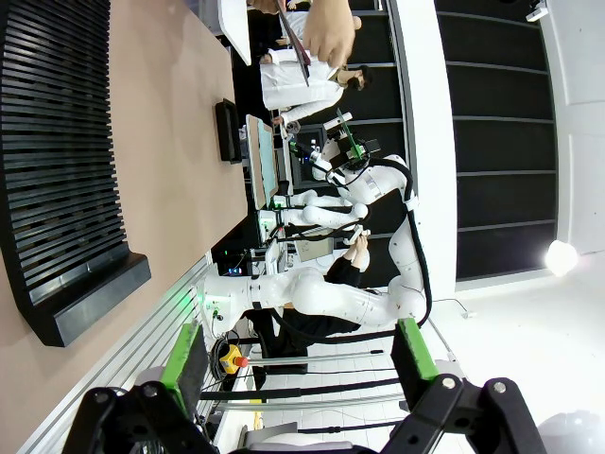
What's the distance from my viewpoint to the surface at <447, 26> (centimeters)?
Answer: It's about 427.2 cm away.
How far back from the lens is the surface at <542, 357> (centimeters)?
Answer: Estimated at 322.2 cm.
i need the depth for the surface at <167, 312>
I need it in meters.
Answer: 0.806 m, roughly.
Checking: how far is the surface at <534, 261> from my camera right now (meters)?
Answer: About 5.236 m.
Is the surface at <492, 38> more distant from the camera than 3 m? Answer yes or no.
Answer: yes
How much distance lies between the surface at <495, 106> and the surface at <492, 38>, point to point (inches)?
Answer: Roughly 45.3 in in a straight line.
